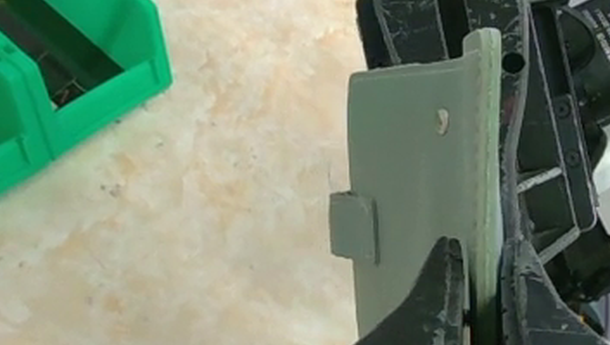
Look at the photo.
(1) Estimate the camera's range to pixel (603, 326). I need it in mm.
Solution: 731
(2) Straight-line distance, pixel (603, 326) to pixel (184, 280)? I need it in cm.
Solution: 43.1
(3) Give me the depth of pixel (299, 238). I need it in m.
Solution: 0.629
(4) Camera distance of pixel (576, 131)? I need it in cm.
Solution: 25.0
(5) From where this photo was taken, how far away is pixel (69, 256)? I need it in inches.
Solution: 21.2
